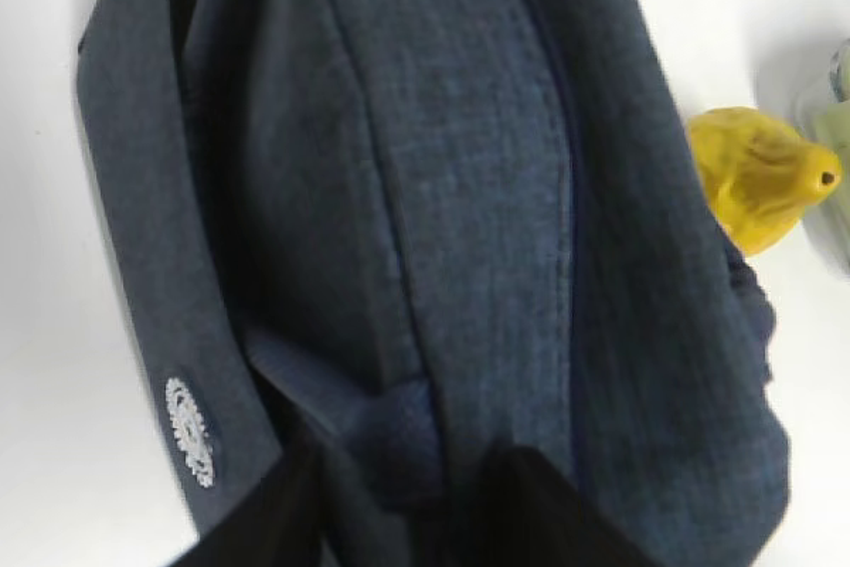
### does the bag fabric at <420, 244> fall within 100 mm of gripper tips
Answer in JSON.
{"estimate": true}

